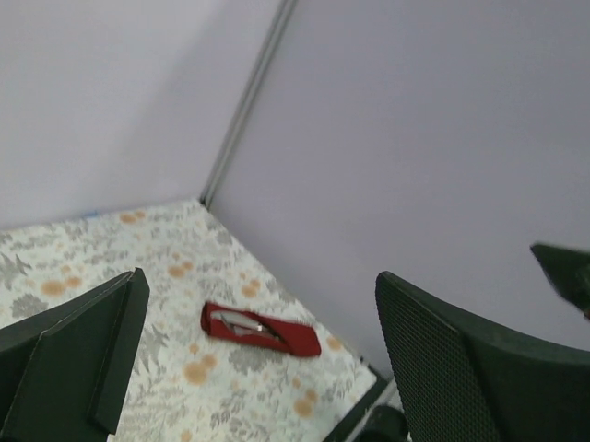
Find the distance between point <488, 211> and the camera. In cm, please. 82.3
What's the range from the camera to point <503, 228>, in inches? 32.0
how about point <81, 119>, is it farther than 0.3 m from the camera yes
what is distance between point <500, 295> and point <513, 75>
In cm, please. 42.8
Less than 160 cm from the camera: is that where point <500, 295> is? yes
